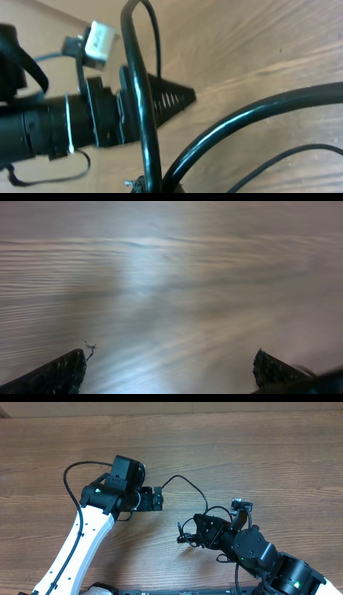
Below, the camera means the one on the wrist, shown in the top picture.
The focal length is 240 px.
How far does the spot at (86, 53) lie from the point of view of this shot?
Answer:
approximately 0.244 metres
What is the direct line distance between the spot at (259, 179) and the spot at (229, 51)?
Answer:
approximately 0.247 metres
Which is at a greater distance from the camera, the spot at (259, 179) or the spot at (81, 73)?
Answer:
the spot at (259, 179)
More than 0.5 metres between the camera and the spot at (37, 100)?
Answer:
no
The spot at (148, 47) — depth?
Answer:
approximately 0.792 metres
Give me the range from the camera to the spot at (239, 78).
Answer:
approximately 0.456 metres
